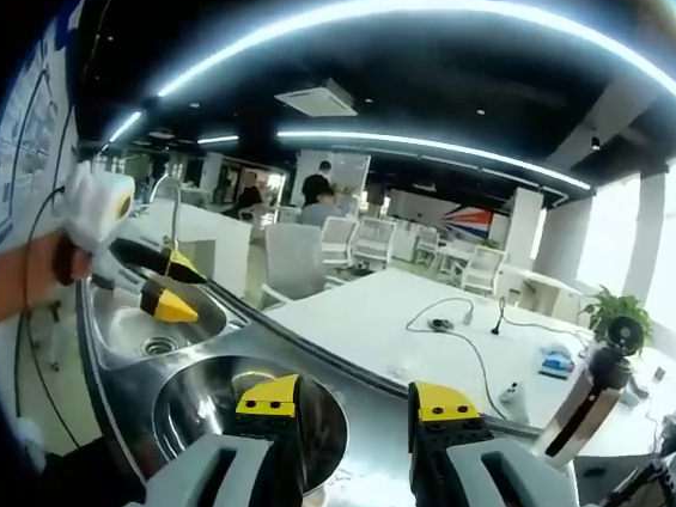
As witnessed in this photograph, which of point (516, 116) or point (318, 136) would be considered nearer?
point (516, 116)

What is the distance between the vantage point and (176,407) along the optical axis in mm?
190

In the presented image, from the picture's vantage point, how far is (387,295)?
3.414 feet

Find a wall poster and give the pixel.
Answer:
(16, 142)

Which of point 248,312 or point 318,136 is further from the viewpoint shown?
point 318,136

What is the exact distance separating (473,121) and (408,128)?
1.190 m

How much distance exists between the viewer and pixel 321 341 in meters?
0.605

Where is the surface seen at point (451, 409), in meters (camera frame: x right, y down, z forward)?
(0.039, 0.055, 0.070)

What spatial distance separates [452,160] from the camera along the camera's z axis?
4266 mm

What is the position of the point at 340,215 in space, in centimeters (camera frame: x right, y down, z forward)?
(2.4, -40.7, 272.8)

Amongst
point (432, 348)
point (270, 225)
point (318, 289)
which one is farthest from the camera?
point (318, 289)

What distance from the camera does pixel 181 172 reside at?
499.6cm

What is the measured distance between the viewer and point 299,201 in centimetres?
469.2

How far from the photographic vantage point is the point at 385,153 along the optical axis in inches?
176.71

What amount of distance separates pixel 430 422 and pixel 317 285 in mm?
1576

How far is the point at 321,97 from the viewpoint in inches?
118.59

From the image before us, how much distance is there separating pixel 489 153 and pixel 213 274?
14.563 feet

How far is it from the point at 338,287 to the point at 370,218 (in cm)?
224.1
